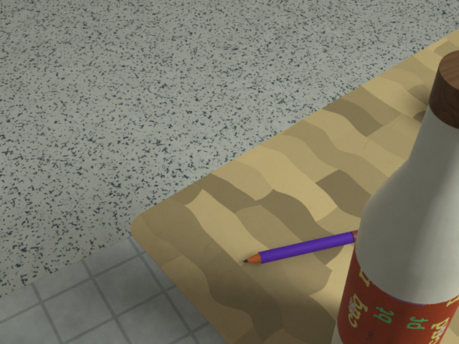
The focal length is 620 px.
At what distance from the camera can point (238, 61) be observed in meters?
1.93

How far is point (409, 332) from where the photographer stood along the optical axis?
1.041 feet

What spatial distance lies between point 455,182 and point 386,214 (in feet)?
0.13

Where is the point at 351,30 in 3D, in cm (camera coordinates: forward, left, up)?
(205.0, -40.4, 47.1)

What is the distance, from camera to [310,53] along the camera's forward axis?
1961 millimetres

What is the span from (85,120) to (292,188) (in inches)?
52.28

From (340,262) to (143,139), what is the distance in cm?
128.4

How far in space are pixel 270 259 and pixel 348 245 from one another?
0.203ft

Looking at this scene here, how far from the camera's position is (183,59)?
6.361ft

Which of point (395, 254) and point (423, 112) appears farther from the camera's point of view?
point (423, 112)

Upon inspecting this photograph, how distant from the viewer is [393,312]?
30.9 centimetres

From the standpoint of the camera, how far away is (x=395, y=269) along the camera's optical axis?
287mm

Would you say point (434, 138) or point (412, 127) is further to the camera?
point (412, 127)

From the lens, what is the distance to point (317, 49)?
77.85 inches

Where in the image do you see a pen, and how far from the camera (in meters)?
(303, 248), 0.453 meters

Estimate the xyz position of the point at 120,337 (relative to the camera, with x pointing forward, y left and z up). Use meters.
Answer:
(0.412, 0.073, -0.111)

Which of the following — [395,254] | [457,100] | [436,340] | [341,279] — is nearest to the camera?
[457,100]

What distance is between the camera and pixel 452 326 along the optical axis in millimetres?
417
